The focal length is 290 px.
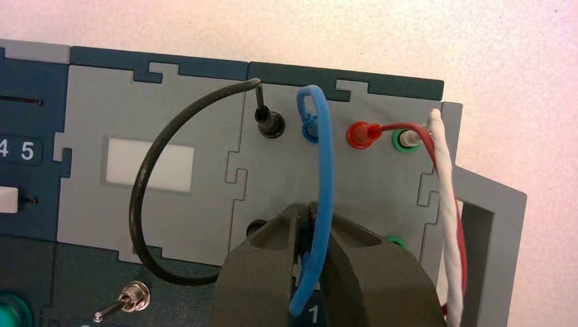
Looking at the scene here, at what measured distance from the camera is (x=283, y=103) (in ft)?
0.485

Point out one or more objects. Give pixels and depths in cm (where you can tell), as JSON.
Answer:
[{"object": "red plug", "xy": [360, 134], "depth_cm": 13.4}, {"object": "black socket", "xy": [257, 227]}, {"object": "white wire", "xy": [446, 205]}, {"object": "green socket", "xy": [395, 241]}, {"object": "black wire", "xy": [147, 176]}, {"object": "blue wire", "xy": [320, 171]}]

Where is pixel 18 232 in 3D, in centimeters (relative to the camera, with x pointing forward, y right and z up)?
(16.4, -15.1, -3.9)

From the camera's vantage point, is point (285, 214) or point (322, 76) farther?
point (322, 76)

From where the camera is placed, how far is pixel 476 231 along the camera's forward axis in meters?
0.155

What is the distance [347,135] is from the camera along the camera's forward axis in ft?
0.474

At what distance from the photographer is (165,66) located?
0.151m

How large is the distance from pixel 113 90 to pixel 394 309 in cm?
16.4

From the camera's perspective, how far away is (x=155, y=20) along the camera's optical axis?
239 millimetres

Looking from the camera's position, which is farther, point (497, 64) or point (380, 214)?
point (497, 64)

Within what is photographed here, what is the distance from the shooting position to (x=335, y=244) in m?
0.092

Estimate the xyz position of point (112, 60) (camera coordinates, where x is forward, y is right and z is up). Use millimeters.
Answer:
(153, -92, 56)

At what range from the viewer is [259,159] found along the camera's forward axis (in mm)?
151

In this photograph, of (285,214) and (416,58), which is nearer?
(285,214)

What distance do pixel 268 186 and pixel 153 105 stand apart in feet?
0.247

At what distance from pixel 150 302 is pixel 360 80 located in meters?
0.165

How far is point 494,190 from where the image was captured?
0.144 metres
